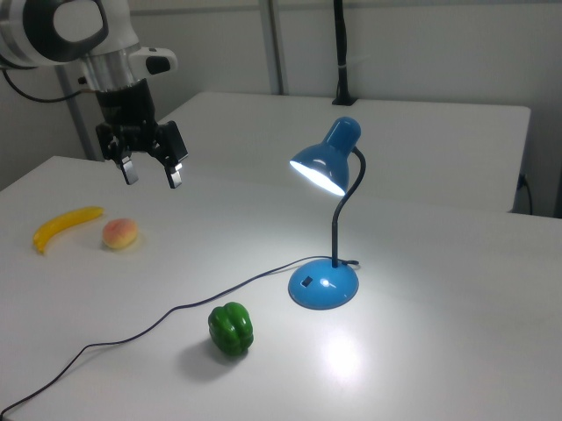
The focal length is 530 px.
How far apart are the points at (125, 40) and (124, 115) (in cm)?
10.2
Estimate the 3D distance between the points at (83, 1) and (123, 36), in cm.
8.2
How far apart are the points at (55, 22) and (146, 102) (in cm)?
17.8
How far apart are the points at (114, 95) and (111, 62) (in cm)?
4.9
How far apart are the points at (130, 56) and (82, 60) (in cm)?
6.5
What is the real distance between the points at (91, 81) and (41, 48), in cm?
11.3
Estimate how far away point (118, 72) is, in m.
0.727
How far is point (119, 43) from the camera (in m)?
0.718
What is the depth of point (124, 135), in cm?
80.3
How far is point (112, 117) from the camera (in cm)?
76.4
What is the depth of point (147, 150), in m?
0.796
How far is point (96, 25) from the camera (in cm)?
66.3
